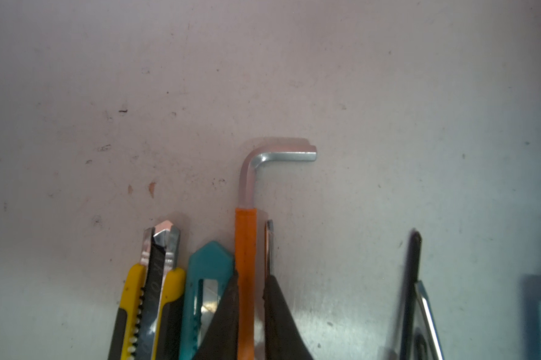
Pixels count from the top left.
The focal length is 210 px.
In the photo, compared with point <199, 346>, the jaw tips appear higher.
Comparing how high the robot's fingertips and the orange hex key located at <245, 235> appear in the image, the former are lower.
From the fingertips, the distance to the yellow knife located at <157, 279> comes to 4.9 centimetres.
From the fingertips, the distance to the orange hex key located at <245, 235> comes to 2.4 centimetres.
